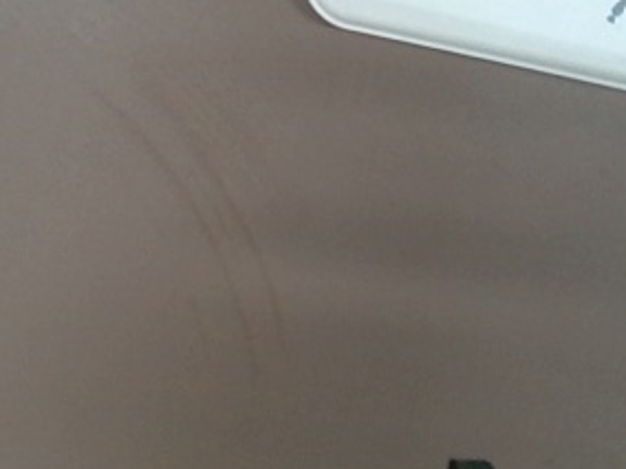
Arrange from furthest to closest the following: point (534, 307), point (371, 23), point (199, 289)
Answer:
point (534, 307), point (199, 289), point (371, 23)

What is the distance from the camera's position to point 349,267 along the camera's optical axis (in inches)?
21.46

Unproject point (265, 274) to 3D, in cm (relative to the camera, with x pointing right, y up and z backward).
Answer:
(-3.0, -2.4, -53.8)

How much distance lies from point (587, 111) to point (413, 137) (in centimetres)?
11.0

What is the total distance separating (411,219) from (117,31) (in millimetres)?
213

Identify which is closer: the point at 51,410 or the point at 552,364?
the point at 51,410

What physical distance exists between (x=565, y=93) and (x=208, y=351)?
27.5 centimetres

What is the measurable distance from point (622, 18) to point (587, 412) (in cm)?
26.2

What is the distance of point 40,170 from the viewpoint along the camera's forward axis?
0.501 m

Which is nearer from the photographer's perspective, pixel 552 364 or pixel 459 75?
pixel 459 75

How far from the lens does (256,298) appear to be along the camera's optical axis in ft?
1.778

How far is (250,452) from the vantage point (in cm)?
57.2

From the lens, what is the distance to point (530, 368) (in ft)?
1.913

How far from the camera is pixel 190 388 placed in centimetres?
55.3

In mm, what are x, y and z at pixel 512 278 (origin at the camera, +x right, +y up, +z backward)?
(127, -28, -563)

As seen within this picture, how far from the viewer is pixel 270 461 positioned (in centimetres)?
57.6

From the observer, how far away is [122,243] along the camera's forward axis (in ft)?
1.706

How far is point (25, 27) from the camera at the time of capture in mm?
477

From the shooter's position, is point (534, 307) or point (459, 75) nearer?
point (459, 75)

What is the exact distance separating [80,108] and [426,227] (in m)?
0.225

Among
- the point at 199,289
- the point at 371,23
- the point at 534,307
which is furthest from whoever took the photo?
the point at 534,307

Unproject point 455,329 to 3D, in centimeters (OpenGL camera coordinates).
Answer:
(9.1, -6.1, -56.7)

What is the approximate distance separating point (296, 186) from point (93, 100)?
133 millimetres
